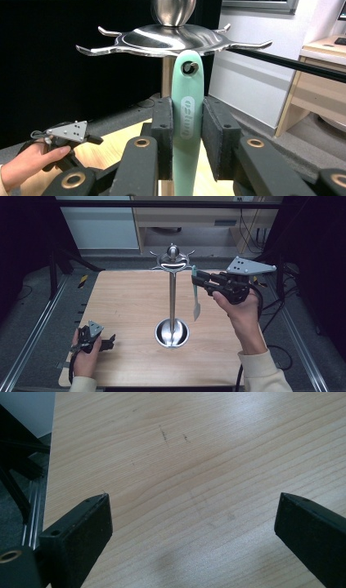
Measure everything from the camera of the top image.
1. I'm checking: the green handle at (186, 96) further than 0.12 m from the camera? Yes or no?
No
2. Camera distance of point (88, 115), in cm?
159.3
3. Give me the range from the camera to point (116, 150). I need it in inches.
22.8
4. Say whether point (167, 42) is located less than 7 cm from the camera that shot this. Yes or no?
No
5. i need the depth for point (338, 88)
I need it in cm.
115.1
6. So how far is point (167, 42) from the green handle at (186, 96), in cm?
4.4
